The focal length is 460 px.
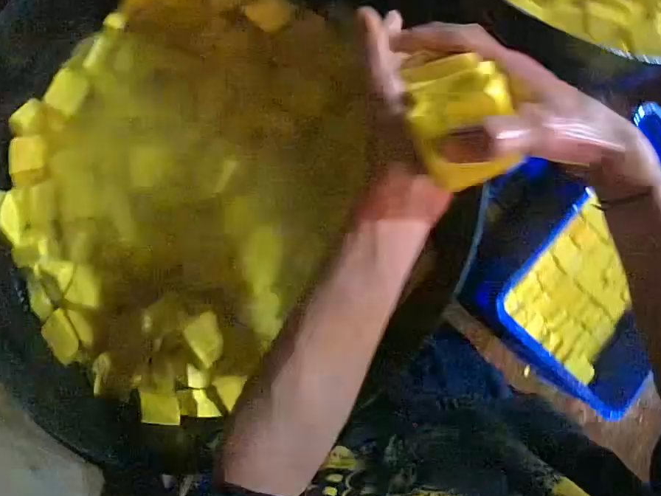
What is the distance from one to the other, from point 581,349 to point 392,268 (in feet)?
2.192

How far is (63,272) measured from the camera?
1.594ft

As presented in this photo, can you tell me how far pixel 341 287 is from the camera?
27.6 centimetres

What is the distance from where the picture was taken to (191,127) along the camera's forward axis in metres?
0.512

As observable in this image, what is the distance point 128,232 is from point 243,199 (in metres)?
0.148

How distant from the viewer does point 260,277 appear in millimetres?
503

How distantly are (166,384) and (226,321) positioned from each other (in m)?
0.107

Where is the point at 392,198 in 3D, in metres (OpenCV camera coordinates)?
(0.036, -0.029, 0.268)

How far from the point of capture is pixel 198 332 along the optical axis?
481mm

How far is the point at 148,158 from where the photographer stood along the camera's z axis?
51.3 cm

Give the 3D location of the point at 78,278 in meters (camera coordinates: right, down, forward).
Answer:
(-0.306, 0.042, 0.488)

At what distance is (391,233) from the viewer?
276 millimetres

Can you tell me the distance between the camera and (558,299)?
762mm

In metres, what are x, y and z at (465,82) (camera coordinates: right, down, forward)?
(0.074, -0.092, 0.234)

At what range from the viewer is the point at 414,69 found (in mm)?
251
